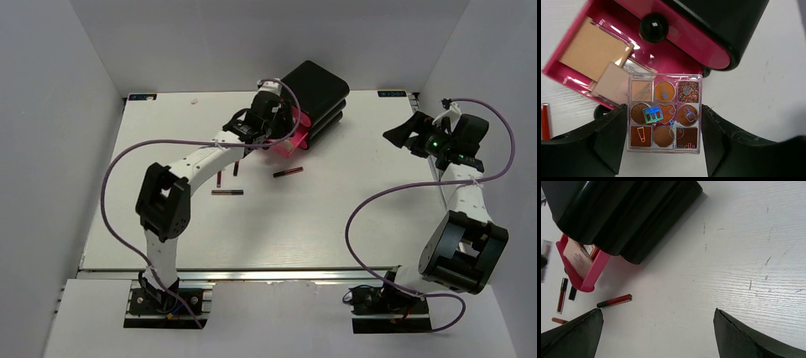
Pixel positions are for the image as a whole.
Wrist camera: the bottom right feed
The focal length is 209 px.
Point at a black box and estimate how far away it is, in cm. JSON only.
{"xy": [619, 207], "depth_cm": 31.3}
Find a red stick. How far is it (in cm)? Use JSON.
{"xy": [615, 300], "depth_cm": 46.6}
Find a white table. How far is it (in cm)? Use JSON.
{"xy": [736, 266], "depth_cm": 33.0}
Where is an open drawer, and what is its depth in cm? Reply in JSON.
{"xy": [576, 266], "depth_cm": 43.1}
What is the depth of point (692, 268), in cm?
37.5
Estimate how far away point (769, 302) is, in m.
0.292
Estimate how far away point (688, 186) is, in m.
0.349
